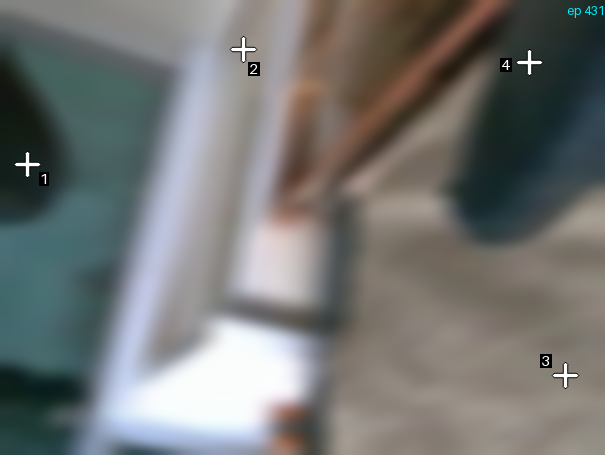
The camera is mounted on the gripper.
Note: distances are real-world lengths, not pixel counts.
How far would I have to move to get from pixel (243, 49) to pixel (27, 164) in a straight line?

The 3D distance between pixel (243, 49) and pixel (27, 164) comes to 40 inches.

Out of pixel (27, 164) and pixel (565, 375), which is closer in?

Of pixel (27, 164) and pixel (565, 375), the shallower in depth is pixel (27, 164).

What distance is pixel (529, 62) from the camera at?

Pixel (529, 62) is at a depth of 3 inches.

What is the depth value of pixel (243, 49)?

The distance between the lens and pixel (243, 49) is 42 inches.

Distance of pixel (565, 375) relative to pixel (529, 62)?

The Euclidean distance from pixel (529, 62) to pixel (565, 375) measures 10 inches.

